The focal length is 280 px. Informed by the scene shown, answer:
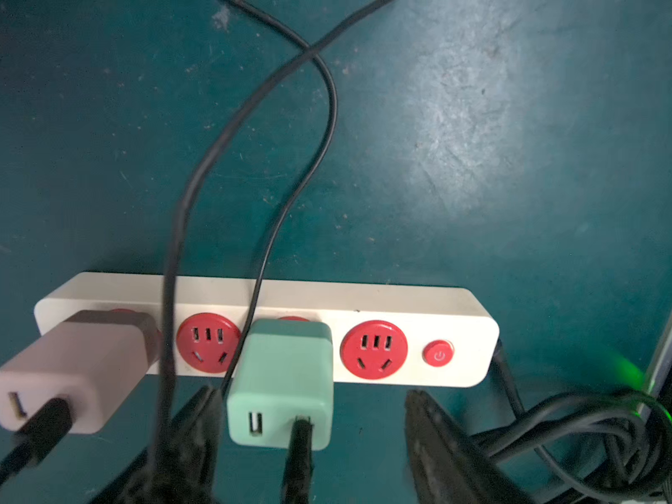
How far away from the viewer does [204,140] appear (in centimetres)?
13.9

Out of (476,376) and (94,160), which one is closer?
(94,160)

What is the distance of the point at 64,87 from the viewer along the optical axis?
0.126 metres

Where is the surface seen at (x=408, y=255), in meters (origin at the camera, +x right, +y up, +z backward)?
(0.042, -0.002, -0.170)

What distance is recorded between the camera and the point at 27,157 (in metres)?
0.135

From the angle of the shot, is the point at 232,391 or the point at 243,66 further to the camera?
the point at 243,66

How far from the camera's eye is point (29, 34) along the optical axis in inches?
4.61

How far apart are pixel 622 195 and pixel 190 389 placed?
0.288 metres

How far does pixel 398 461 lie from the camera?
0.765ft

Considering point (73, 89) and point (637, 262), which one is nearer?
point (73, 89)

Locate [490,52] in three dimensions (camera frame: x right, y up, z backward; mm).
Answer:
(72, 88, -136)

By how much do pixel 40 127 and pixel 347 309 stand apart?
0.179m

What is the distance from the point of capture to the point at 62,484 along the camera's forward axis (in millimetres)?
224

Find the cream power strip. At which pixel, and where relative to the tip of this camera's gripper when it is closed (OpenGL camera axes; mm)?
(396, 305), offset (39, 21, -60)

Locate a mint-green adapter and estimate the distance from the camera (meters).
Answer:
(282, 375), 0.108 meters

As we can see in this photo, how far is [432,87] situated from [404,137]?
0.024 meters

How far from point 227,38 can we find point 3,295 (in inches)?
7.86

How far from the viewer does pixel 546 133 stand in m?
0.151

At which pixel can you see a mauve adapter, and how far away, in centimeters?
[76, 371], 9.9 centimeters

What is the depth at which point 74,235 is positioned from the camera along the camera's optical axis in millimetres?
151
